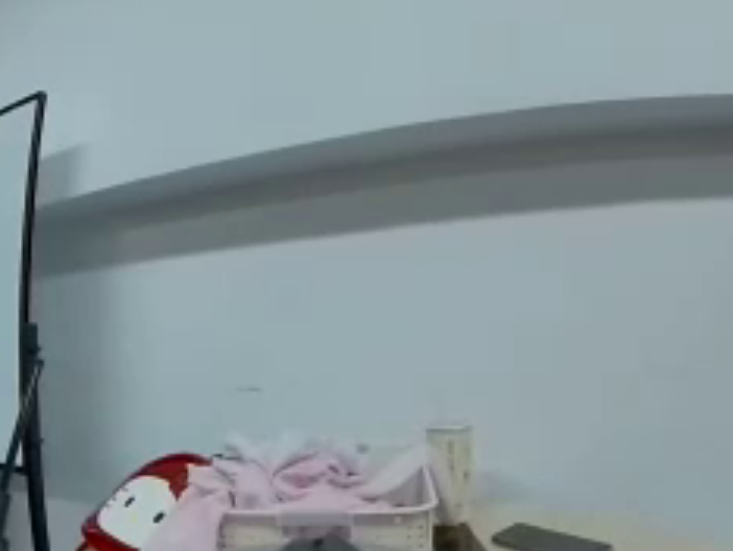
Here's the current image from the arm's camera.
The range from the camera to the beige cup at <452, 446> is 76.7 cm.
